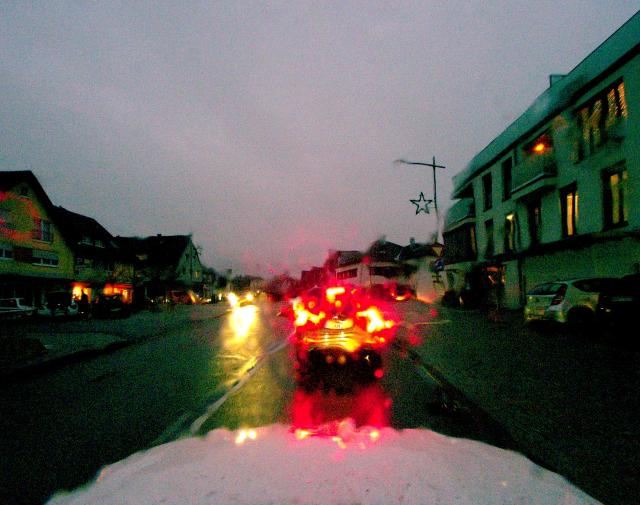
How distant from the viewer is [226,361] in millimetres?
7731

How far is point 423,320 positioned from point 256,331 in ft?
22.9

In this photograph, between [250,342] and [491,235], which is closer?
[250,342]

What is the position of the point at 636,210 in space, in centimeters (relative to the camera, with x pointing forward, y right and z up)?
(1332, 1125, 141)

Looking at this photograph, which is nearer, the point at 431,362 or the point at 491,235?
the point at 431,362

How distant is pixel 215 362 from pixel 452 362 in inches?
197

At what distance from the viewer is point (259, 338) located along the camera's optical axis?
11516 mm

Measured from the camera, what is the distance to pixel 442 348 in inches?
346

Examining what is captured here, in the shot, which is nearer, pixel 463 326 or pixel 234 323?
pixel 463 326

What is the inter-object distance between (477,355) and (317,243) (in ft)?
13.7

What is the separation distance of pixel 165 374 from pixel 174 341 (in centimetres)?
451

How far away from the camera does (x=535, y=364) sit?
21.5 feet

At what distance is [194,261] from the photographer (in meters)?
69.5

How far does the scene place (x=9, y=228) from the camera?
30.0 metres

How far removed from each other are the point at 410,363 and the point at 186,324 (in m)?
11.5

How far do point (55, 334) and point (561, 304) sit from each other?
15.5 meters

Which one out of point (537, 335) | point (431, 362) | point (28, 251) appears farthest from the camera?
point (28, 251)

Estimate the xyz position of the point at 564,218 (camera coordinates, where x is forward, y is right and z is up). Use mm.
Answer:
(17313, 11338, 1501)

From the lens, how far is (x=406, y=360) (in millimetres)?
7899

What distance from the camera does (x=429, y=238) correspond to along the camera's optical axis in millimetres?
20278

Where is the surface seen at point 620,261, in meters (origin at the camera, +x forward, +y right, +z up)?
(13.94, 11.33, -0.37)

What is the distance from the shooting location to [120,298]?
67.3 feet

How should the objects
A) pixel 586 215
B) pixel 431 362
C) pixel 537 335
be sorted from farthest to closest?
pixel 586 215
pixel 537 335
pixel 431 362
